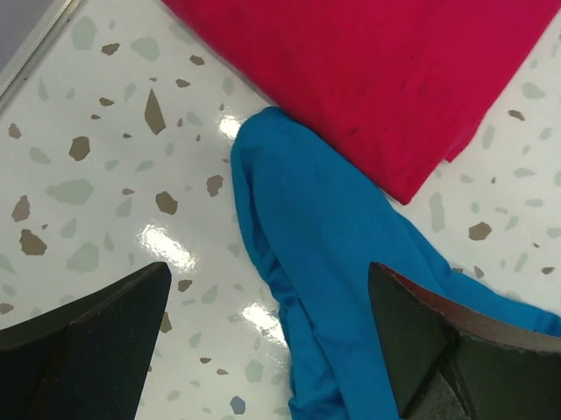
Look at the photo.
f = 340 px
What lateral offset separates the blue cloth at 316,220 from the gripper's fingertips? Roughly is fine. My estimate is 1 inch to the right.
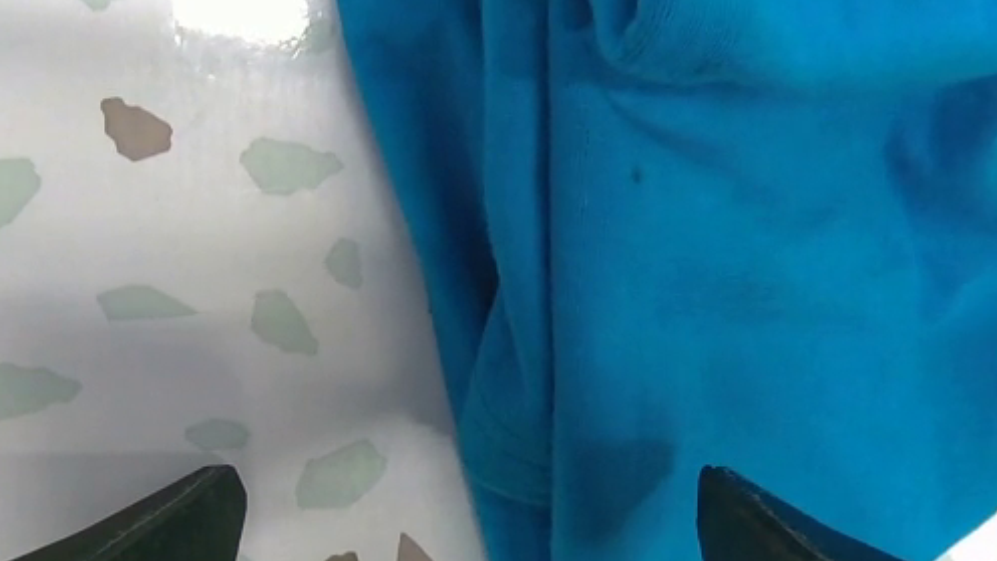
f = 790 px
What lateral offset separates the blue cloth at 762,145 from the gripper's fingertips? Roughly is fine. My estimate is 2 inches to the right.
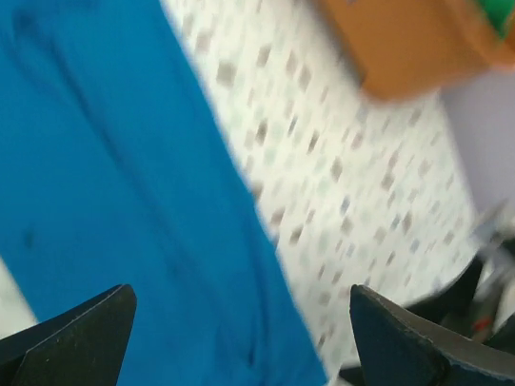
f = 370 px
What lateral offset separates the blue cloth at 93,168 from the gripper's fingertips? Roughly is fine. My estimate is 5 inches to the left.
